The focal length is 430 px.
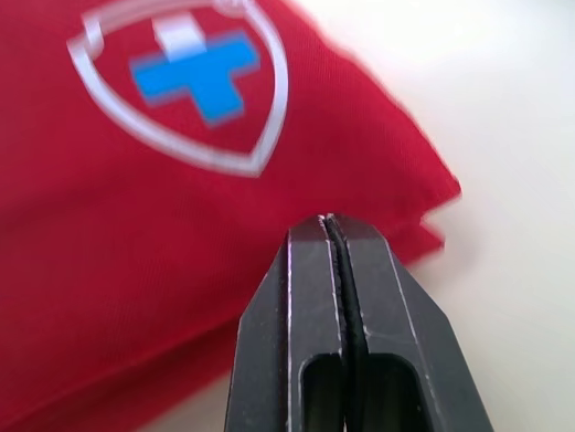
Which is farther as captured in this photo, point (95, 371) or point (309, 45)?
point (309, 45)

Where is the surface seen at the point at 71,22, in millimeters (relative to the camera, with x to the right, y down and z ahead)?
(-64, -57, 123)

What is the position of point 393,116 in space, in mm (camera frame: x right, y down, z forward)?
(30, -29, 123)

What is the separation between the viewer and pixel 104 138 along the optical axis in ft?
0.35

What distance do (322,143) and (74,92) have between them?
0.07 metres

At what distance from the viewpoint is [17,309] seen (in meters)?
0.09

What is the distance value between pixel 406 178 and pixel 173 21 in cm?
8.3

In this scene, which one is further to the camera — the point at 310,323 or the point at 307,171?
the point at 307,171

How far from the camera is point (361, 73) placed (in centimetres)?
12.8

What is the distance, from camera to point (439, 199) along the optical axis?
11.5 cm

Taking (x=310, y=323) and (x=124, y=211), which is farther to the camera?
(x=124, y=211)

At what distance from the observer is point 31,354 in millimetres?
84

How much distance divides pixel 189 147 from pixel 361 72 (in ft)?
0.19

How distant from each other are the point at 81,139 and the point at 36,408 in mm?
62

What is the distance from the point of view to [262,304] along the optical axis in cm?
6.5

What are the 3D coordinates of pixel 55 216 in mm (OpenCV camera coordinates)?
(-53, 0, 96)

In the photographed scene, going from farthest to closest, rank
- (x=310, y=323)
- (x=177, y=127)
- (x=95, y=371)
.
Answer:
(x=177, y=127) → (x=95, y=371) → (x=310, y=323)

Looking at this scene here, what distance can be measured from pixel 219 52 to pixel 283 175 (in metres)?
0.04

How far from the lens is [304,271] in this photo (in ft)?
0.22

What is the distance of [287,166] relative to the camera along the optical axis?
0.11 m

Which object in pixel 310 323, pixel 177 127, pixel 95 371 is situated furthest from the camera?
pixel 177 127

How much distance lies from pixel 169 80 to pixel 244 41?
0.03 metres

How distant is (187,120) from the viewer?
11.3 centimetres
